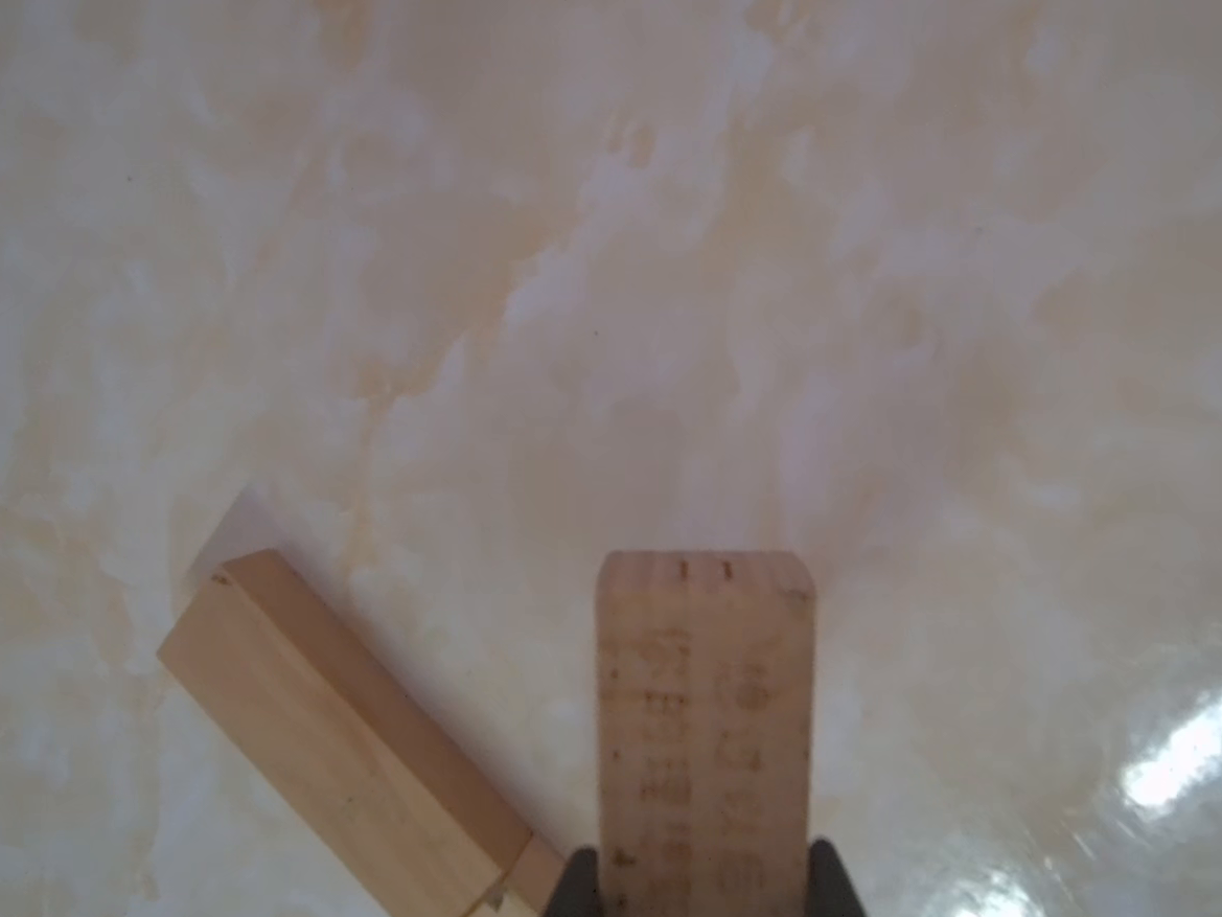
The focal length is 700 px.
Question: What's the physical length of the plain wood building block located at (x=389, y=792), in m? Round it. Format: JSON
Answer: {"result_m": 0.08}

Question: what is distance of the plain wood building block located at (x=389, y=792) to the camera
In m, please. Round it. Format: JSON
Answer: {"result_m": 0.13}

